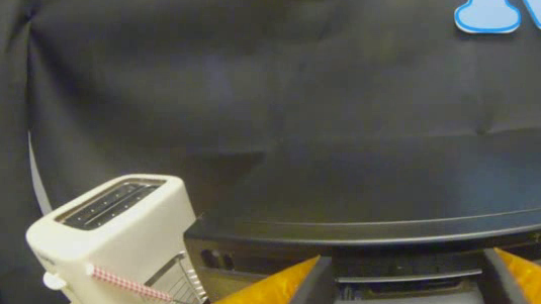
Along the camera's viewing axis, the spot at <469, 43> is thirty-nine centimetres out.
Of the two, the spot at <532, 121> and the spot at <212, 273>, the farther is the spot at <532, 121>.
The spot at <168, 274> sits thirty-four centimetres from the camera.
